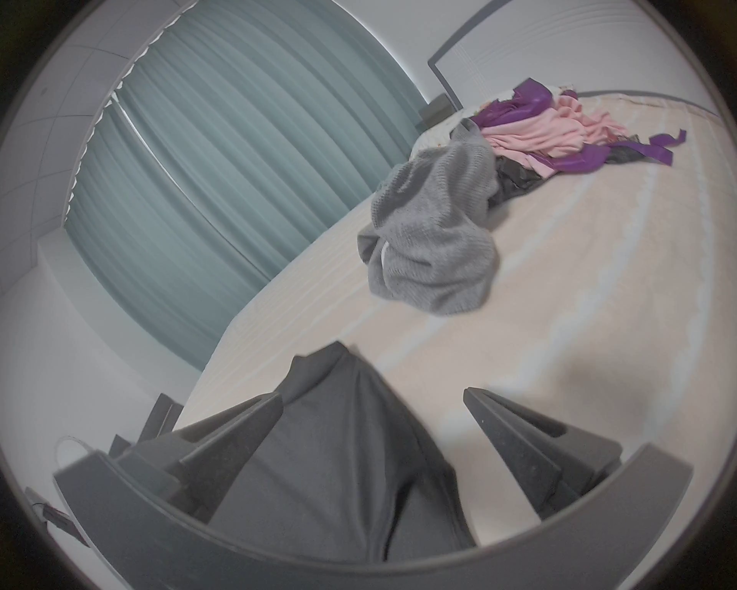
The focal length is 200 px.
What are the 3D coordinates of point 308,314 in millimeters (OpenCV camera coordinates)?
(-109, 36, 353)

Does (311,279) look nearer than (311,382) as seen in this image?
No

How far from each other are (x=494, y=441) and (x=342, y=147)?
1474mm

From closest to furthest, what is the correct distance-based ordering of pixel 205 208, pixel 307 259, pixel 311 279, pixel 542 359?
pixel 542 359 → pixel 311 279 → pixel 307 259 → pixel 205 208

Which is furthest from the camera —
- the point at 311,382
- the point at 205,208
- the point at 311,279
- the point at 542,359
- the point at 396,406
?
the point at 205,208

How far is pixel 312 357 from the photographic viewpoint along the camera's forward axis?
0.209 m

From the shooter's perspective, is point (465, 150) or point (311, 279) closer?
point (465, 150)

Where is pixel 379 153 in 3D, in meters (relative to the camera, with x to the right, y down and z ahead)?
(0.076, -0.949, 1.169)

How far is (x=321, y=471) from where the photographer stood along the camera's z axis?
11.4 cm

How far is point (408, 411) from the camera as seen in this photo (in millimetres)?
122

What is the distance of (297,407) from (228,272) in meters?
1.581

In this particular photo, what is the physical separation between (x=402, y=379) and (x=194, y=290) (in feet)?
6.419

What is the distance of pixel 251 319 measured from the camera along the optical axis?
2.419 feet

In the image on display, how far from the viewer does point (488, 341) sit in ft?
0.395

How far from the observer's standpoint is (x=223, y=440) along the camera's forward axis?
0.047 m

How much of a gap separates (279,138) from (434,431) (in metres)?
1.525

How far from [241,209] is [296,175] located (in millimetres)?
448

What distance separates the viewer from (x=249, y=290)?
4.763 feet

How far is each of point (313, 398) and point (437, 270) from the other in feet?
0.523

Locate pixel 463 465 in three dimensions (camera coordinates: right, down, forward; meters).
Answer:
(0.051, 0.091, 0.080)

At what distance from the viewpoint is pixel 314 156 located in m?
1.101

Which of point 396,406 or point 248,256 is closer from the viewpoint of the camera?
point 396,406

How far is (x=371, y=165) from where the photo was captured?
119.5 centimetres
